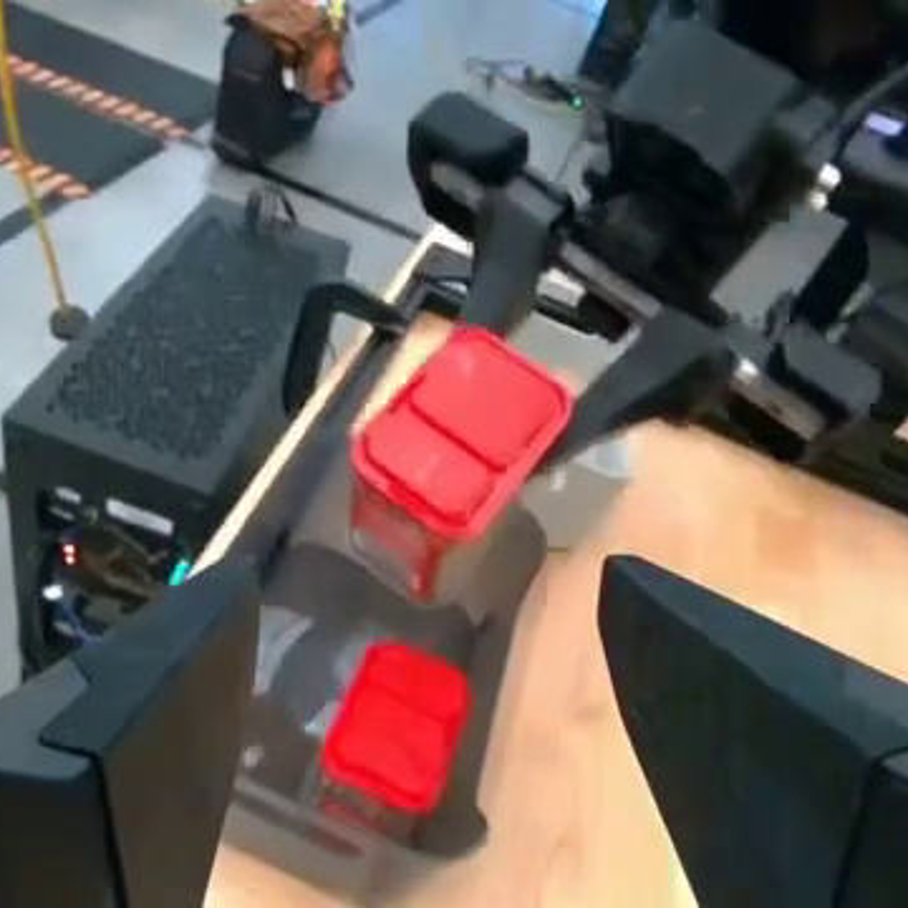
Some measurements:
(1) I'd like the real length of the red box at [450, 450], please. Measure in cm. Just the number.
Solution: 8.9
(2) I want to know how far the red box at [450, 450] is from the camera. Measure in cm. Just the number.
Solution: 24.7
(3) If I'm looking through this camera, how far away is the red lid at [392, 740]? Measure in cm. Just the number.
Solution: 31.2
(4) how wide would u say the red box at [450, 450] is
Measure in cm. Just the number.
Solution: 4.8
